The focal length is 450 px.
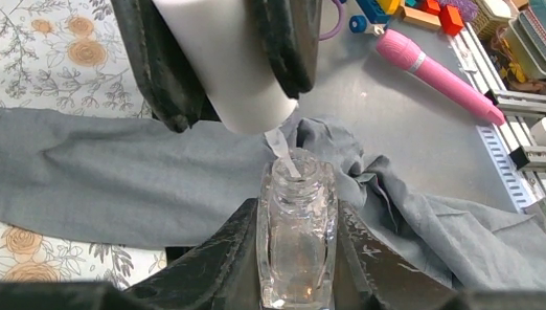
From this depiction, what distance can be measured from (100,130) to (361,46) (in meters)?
0.43

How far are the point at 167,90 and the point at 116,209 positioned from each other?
0.36 meters

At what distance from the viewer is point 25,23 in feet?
1.66

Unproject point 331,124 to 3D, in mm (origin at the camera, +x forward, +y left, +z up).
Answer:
(411, -54, 28)

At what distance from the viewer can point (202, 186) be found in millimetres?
418

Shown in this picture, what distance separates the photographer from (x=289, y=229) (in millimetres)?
120

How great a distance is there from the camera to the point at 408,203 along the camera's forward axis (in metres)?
0.45

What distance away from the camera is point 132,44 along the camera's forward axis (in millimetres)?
72

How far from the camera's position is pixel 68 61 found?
19.59 inches

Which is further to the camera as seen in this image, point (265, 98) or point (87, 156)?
point (87, 156)

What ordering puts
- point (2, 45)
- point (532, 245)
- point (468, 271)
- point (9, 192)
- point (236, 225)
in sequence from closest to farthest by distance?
1. point (236, 225)
2. point (9, 192)
3. point (468, 271)
4. point (2, 45)
5. point (532, 245)

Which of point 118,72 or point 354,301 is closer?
point 354,301

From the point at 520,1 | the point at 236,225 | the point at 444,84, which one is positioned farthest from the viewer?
the point at 520,1

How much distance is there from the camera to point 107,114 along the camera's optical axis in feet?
1.57

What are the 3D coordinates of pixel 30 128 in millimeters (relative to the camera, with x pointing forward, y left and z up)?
(384, 199, 22)

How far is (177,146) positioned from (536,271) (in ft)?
1.45

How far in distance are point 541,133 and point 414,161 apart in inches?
11.47

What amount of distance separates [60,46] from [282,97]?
0.49 metres

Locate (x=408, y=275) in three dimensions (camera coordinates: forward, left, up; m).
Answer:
(0.083, -0.025, -0.023)

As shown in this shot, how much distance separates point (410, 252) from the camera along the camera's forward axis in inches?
18.07

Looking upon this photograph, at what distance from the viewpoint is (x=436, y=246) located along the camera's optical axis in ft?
1.46

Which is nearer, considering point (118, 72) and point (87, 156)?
point (87, 156)
